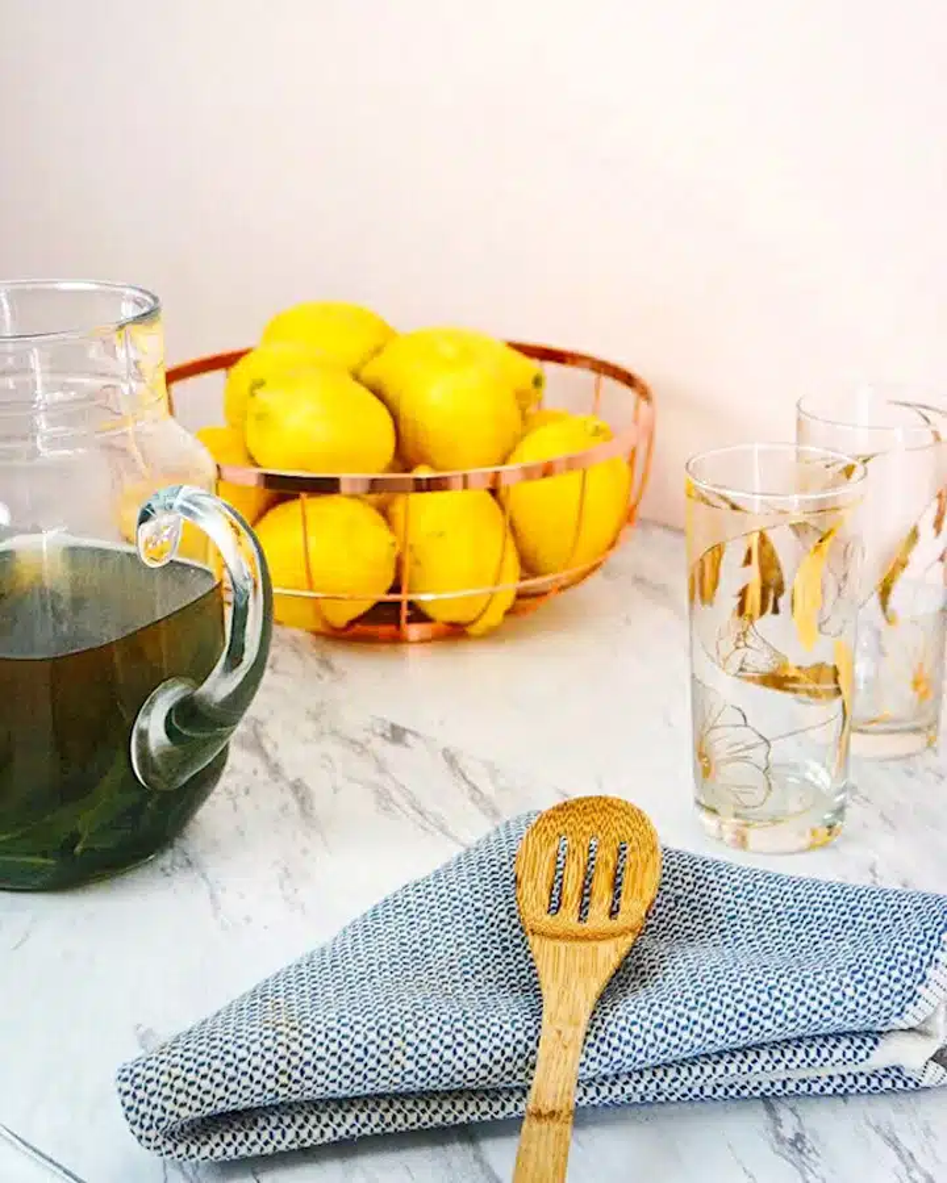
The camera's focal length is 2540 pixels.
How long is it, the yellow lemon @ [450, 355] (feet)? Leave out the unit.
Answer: 0.3
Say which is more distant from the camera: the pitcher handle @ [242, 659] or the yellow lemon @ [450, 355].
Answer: yellow lemon
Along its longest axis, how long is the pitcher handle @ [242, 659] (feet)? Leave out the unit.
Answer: 0.4
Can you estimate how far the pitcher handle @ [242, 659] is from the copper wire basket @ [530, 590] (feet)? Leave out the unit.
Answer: 1.1
